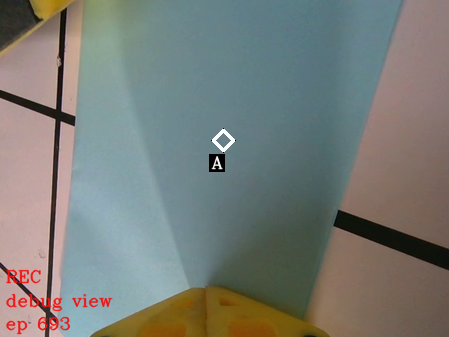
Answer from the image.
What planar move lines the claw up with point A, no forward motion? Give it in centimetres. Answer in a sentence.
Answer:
Move 0.4 cm right and 4.7 cm up.
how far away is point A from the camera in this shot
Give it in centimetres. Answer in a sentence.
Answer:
The camera is 8.3 cm from point A.
